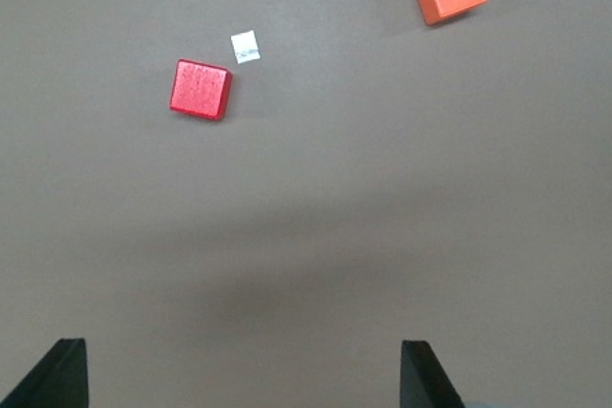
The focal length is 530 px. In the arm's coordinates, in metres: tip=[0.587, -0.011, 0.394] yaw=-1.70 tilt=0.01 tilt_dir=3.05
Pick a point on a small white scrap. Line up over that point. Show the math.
Small white scrap: at (245, 47)
Going straight down, the gripper lands at: (270, 172)
Offset right in the picture ≈ -0.022 m
Offset up in the picture ≈ 0.131 m
Picture right, in the arm's axes = (cos(yaw), sin(yaw)) = (cos(-1.70), sin(-1.70)) = (-0.129, -0.992)
Picture up, in the arm's axes = (-sin(yaw), cos(yaw)) = (0.992, -0.129)
Move = offset right * picture right + offset up * picture up = -0.022 * (-0.129, -0.992) + 0.131 * (0.992, -0.129) = (0.133, 0.005) m
New position = tip + move = (0.587, -0.011) + (0.133, 0.005) = (0.720, -0.006) m
Length of the move = sqrt(0.133^2 + 0.005^2) = 0.133 m
Lined up before the move (within 0.02 m)? 0.133 >= 0.02, so no
